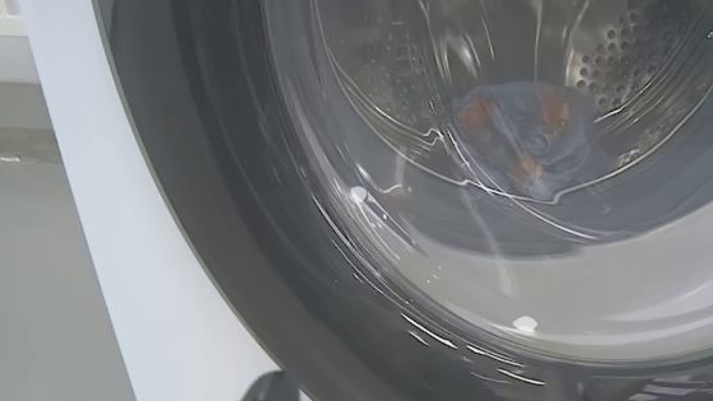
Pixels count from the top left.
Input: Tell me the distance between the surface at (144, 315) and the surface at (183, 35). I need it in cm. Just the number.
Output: 21.9
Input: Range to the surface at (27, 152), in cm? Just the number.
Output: 113.9
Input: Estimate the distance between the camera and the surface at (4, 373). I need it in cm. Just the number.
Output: 73.2
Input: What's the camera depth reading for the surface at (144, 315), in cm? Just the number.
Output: 45.9
